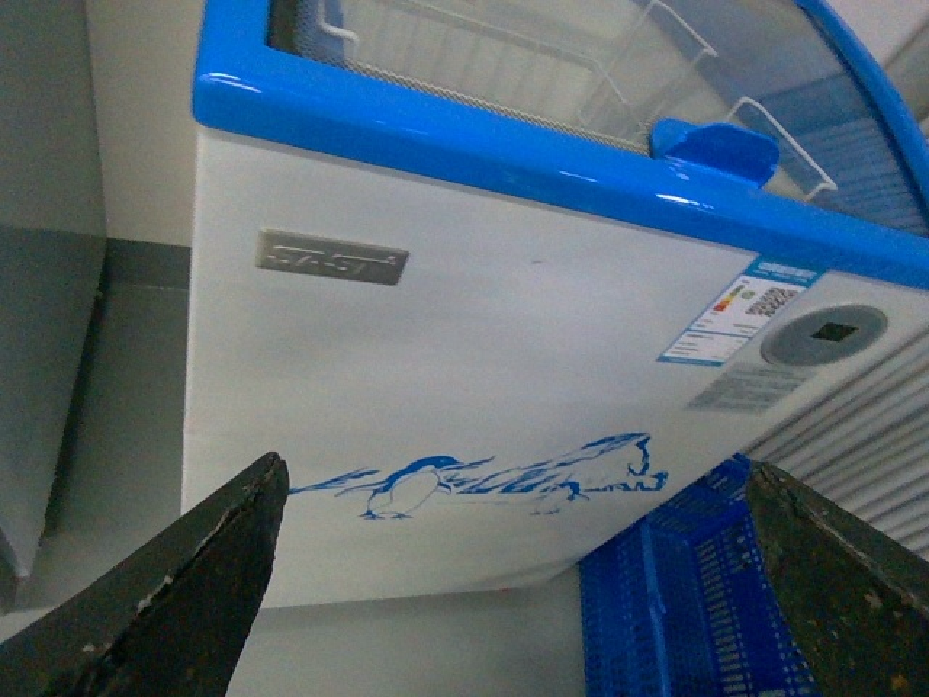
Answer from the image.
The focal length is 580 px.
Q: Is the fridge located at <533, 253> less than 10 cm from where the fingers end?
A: no
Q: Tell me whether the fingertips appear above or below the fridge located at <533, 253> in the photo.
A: below
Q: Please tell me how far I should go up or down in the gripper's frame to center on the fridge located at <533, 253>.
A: 3.4 cm down
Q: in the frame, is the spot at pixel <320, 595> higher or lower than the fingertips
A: lower
